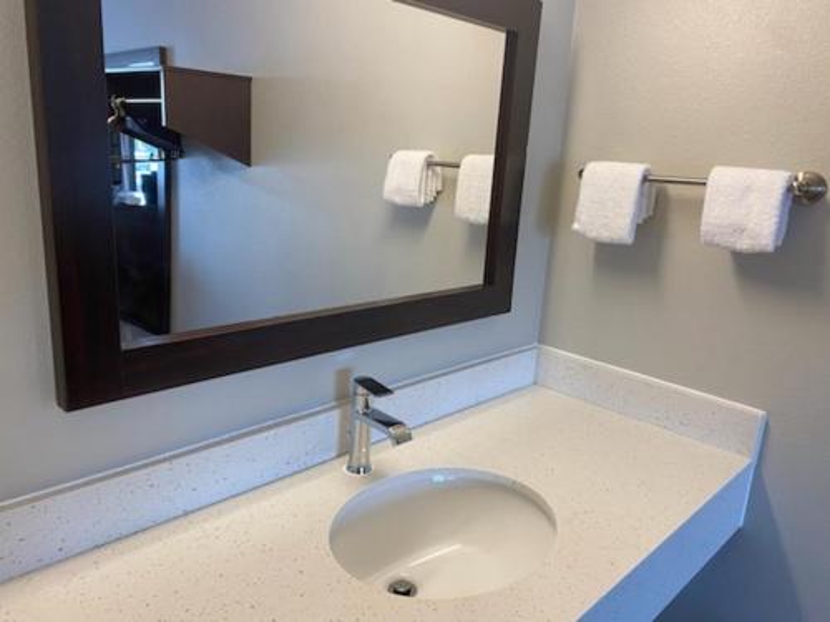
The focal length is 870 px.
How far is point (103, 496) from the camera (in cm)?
130.4
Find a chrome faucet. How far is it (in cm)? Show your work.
Pixel: (369, 422)
Endpoints: (364, 475), (374, 380)
Size in the image = √((374 - 364)² + (475 - 380)²) = 96 px
Physical size ≈ 16.9 cm
Distance from the camera = focal length · physical size / size in the image = 870 · 16.9 / 96 = 153.2 cm
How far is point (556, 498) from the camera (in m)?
1.53
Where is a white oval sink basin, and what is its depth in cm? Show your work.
Pixel: (444, 534)
Endpoints: (331, 538), (555, 529)
Size in the image = √((555 - 331)² + (538 - 529)²) = 224 px
Physical size ≈ 40.5 cm
Distance from the camera = focal length · physical size / size in the image = 870 · 40.5 / 224 = 157.3 cm
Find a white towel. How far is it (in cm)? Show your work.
Pixel: (747, 209)
Endpoints: (701, 233), (790, 188)
Size in the image = √((790 - 701)² + (233 - 188)²) = 100 px
Physical size ≈ 17.8 cm
Distance from the camera = focal length · physical size / size in the image = 870 · 17.8 / 100 = 154.9 cm
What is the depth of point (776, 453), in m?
1.67
